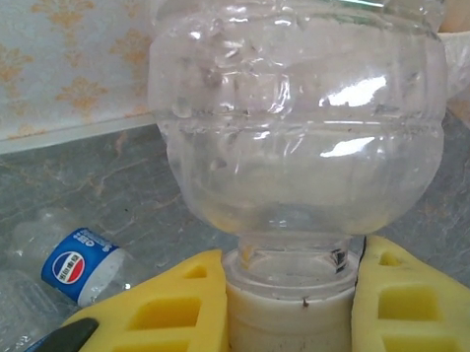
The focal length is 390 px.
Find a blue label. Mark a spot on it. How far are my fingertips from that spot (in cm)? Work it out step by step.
Where the fingertips would meet: pixel (295, 269), depth ≈ 9.4 cm
Blue label: pixel (73, 260), depth ≈ 33.7 cm
Forward = object depth - fingertip depth = 33.7 - 9.4 = 24.3 cm
Right of the fingertips ≈ -19.2 cm
Down from the fingertips ≈ 8.4 cm
Straight-line distance = √(forward² + right² + down²) = √(24.3² + (-19.2)² + 8.4²) = 32.1 cm
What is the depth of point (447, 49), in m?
0.257
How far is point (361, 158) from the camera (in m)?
0.072
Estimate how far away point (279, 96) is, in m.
0.069
